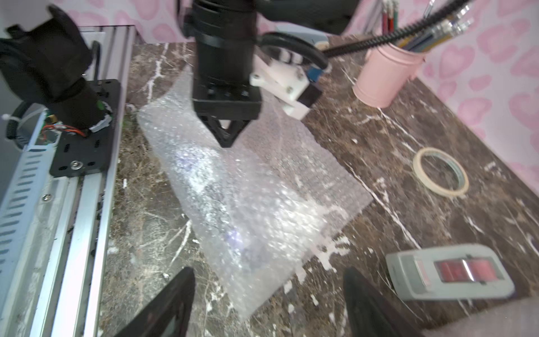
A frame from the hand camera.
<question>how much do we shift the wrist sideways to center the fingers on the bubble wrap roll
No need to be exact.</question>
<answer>11 mm left.</answer>
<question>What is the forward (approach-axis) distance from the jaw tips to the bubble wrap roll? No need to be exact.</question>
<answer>151 mm.</answer>
